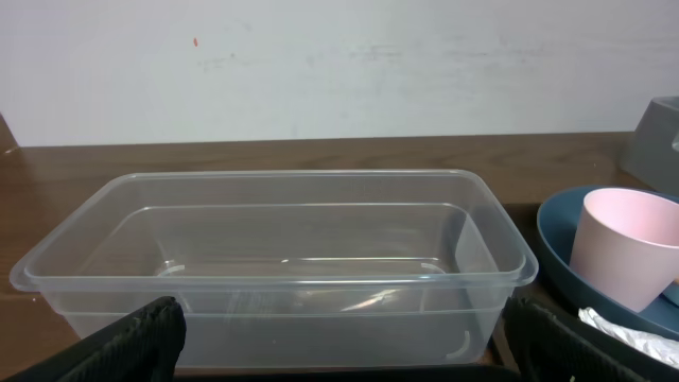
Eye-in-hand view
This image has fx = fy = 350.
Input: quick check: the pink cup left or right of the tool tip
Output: right
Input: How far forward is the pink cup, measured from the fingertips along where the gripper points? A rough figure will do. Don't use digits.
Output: thirteen centimetres
